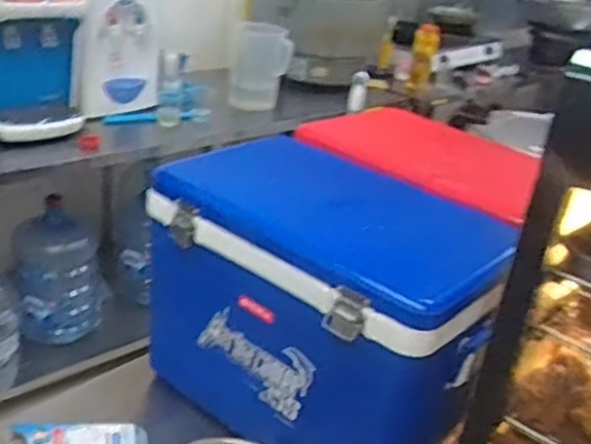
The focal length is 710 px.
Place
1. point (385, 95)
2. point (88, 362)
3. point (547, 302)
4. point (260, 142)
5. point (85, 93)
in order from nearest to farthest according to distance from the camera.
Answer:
point (547, 302), point (260, 142), point (85, 93), point (88, 362), point (385, 95)

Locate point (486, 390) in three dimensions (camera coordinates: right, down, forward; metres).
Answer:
(0.258, 0.228, 0.975)

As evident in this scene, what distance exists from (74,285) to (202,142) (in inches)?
24.84

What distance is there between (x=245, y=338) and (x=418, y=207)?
32.4 centimetres

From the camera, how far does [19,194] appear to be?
206.7 cm

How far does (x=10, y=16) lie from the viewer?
1779 mm

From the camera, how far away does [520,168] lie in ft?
4.584

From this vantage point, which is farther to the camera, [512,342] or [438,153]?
[438,153]

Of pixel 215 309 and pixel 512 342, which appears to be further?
pixel 215 309

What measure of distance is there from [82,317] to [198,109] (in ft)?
2.610

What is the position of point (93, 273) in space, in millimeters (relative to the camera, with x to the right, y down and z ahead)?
(-672, 172, 2312)

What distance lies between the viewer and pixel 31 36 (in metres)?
1.890

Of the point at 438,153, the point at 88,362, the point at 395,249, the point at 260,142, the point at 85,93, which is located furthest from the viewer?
the point at 88,362

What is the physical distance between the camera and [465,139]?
145.5 cm

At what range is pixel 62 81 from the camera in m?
2.039

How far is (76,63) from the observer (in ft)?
6.790

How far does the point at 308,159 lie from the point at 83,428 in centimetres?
54.6

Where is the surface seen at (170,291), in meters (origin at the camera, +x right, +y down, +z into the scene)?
(-0.193, 0.107, 1.080)

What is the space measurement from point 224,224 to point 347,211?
0.655ft

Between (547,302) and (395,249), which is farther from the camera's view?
(395,249)

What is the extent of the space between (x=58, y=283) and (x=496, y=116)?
1385mm

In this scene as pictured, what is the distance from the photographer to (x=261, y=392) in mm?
1019

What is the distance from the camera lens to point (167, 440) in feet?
4.039
